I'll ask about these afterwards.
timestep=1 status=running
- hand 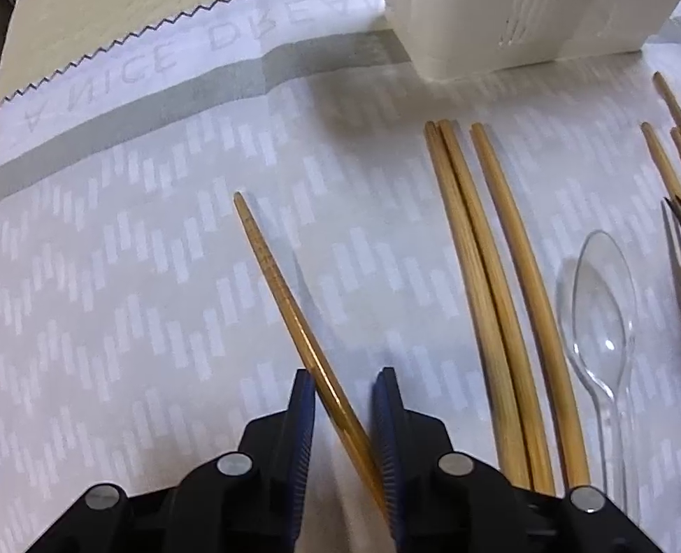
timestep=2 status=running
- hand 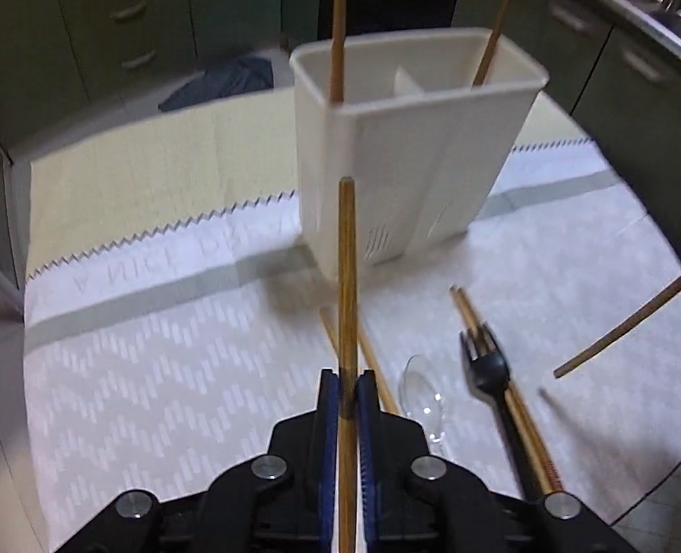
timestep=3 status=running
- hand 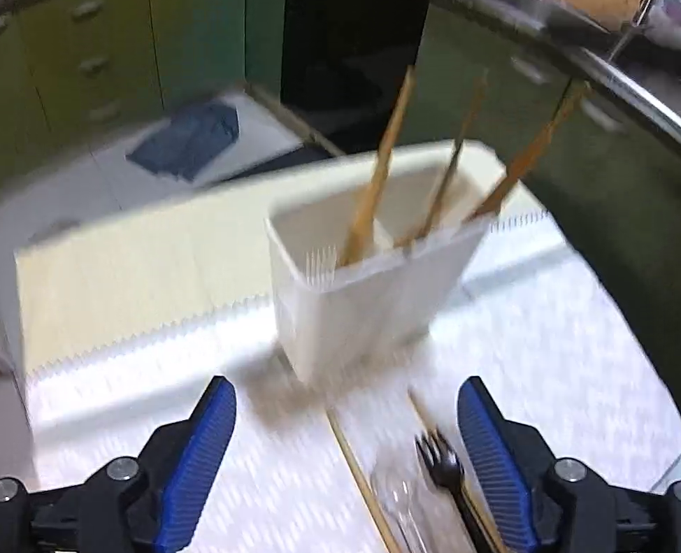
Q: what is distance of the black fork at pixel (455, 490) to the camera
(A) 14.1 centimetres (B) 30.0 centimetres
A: (B) 30.0 centimetres
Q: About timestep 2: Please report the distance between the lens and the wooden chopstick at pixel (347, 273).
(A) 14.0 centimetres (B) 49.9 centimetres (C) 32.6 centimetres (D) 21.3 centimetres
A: (A) 14.0 centimetres
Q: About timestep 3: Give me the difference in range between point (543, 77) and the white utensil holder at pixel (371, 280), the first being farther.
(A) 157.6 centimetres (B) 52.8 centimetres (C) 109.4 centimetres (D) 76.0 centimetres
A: (B) 52.8 centimetres
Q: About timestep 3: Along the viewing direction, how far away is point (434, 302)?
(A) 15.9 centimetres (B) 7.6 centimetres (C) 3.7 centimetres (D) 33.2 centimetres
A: (D) 33.2 centimetres
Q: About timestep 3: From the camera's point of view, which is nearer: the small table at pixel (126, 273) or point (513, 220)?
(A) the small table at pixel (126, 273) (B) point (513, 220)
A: (A) the small table at pixel (126, 273)
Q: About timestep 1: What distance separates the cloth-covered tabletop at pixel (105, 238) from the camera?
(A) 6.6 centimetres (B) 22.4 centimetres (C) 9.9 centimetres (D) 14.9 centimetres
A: (D) 14.9 centimetres
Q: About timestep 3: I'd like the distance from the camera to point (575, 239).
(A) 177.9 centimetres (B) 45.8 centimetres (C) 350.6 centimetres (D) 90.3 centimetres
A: (D) 90.3 centimetres
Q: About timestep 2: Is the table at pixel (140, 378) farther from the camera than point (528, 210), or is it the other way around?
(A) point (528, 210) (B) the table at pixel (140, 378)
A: (A) point (528, 210)
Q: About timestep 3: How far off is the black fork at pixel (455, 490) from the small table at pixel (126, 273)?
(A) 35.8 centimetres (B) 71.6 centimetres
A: (A) 35.8 centimetres
